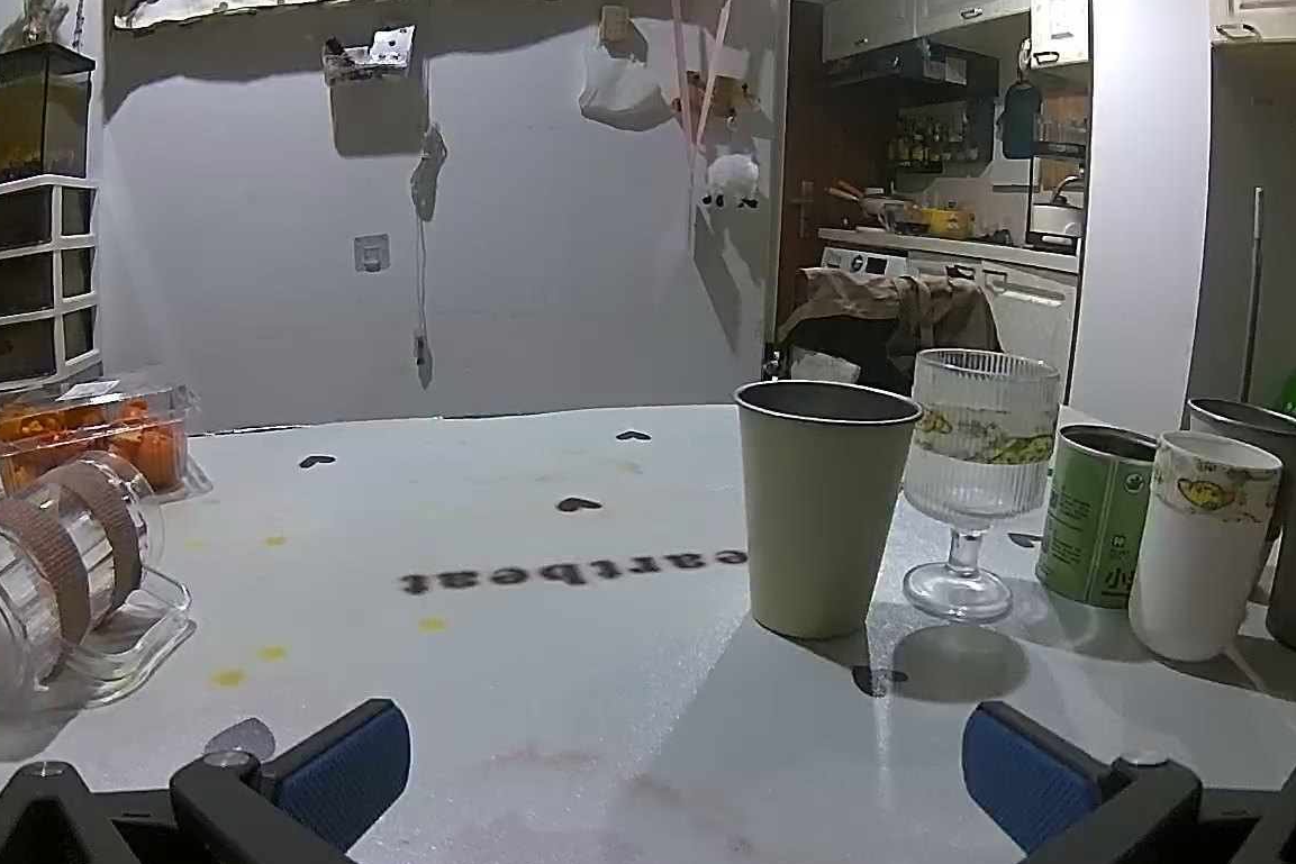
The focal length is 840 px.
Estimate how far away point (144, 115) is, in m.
1.015
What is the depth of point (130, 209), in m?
1.062
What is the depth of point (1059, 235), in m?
2.175
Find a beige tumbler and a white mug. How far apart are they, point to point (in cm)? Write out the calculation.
Beige tumbler: pixel (822, 445), depth: about 33.9 cm
White mug: pixel (1215, 485), depth: about 32.0 cm
Gap across the image: about 18.0 cm
Depth gap = 33.9 - 32.0 = 1.9 cm
Total distance = sqrt(gap across the image^2 + depth gap^2) = sqrt(18.0^2 + 1.9^2) = 18.1 cm
